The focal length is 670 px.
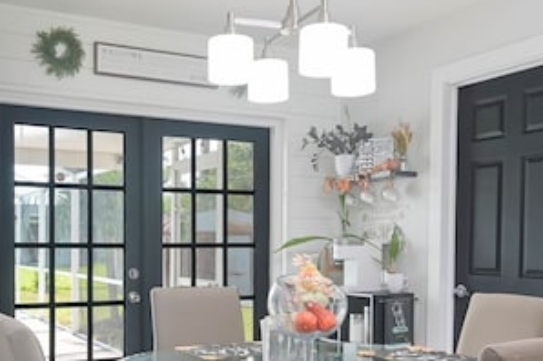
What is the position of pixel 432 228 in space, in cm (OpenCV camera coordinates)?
(93, 29, 401)

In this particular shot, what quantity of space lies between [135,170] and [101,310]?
0.88m

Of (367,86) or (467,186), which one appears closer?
(367,86)

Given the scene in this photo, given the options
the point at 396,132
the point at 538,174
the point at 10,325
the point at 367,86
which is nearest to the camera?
the point at 10,325

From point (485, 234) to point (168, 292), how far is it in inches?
73.4

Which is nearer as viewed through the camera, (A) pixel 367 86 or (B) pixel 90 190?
(A) pixel 367 86

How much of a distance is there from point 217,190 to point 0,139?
1393 mm

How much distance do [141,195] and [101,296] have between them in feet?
2.15

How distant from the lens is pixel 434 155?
404 cm

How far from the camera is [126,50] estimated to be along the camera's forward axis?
4.00 m

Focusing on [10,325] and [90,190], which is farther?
[90,190]

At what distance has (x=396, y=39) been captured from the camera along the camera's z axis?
14.5 ft

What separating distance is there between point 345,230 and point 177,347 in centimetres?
201

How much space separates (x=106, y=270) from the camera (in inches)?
155

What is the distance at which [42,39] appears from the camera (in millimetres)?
3747

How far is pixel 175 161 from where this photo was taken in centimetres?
426

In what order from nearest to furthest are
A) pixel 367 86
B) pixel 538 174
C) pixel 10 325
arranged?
pixel 10 325 → pixel 367 86 → pixel 538 174

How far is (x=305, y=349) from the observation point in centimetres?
233

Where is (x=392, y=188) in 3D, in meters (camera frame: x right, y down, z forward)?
(0.75, 0.06, 4.31)

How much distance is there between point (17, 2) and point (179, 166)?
134 centimetres

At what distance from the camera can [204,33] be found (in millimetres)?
4269

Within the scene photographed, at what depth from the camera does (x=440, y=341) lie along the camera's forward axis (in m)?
3.92

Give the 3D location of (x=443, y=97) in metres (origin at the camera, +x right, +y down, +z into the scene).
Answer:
(0.99, -0.47, 4.04)
